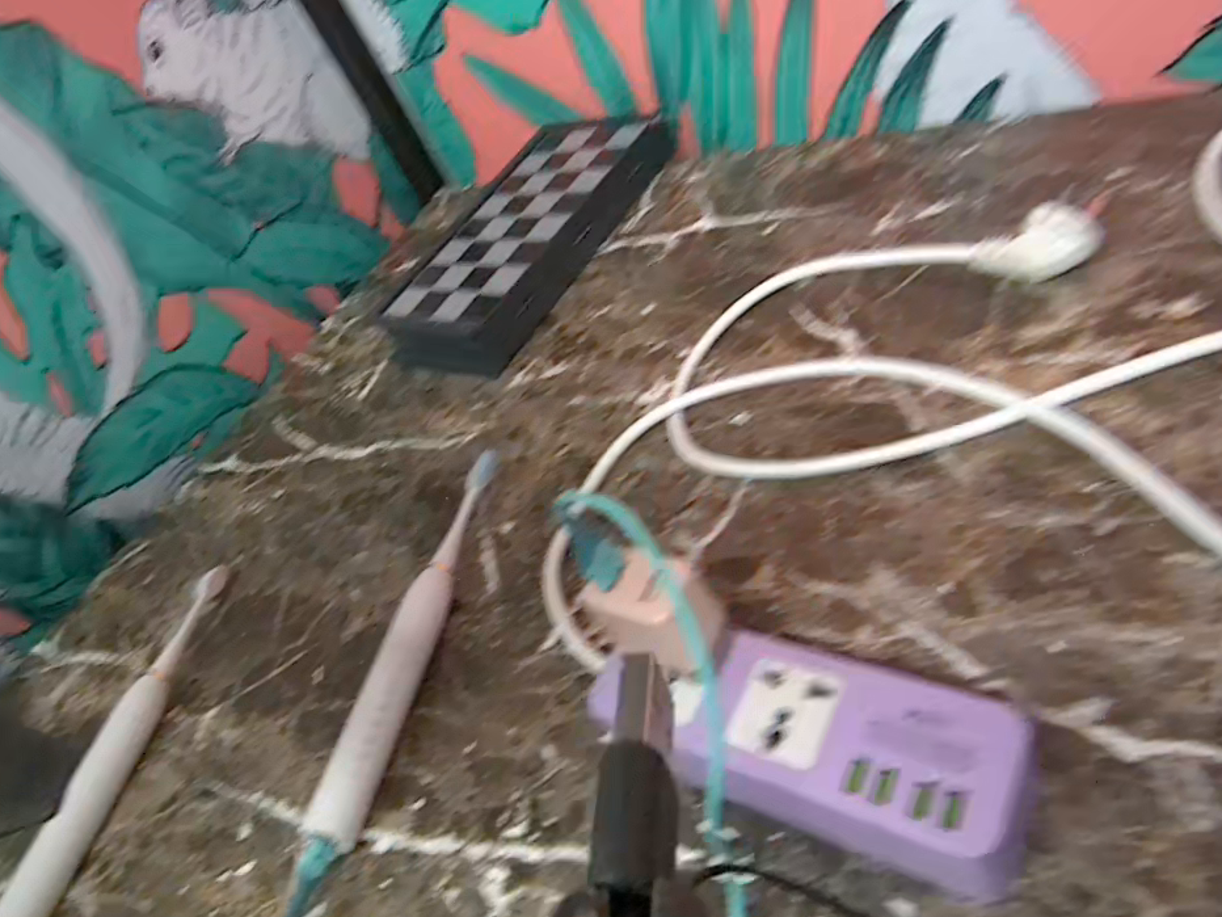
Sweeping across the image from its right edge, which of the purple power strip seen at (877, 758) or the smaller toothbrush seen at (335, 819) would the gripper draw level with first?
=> the purple power strip
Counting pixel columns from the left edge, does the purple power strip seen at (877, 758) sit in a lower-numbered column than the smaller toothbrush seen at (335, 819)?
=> no
